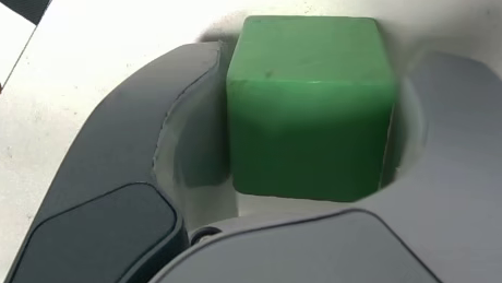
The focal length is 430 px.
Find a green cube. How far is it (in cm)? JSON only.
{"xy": [311, 80], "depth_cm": 10.0}
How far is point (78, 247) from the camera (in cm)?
6.6
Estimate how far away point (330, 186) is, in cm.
11.3
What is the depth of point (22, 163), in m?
0.20
